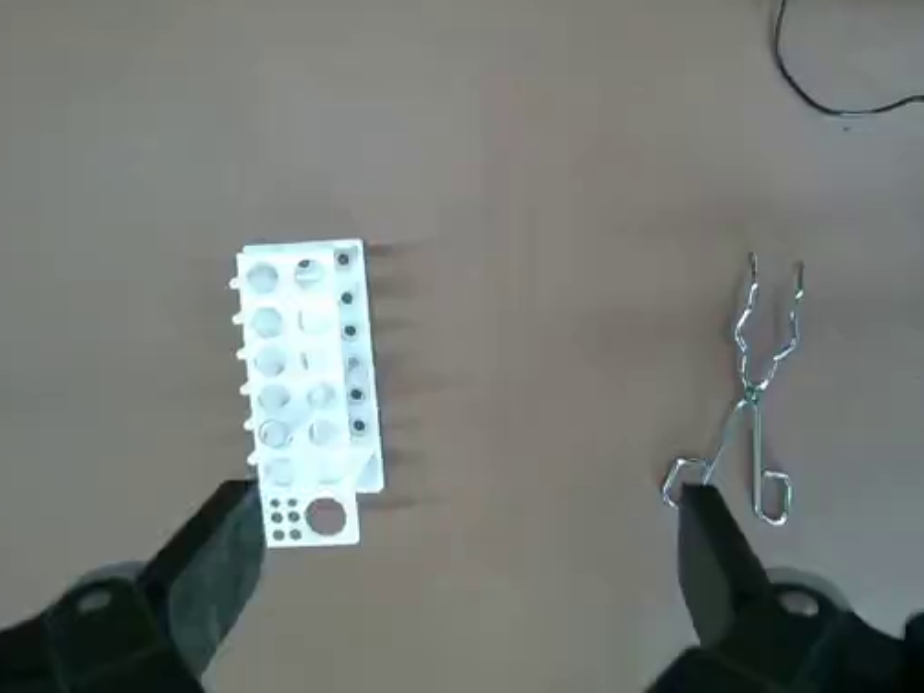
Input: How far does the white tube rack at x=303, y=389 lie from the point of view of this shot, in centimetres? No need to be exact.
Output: 52
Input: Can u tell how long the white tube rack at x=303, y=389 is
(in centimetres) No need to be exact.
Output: 23
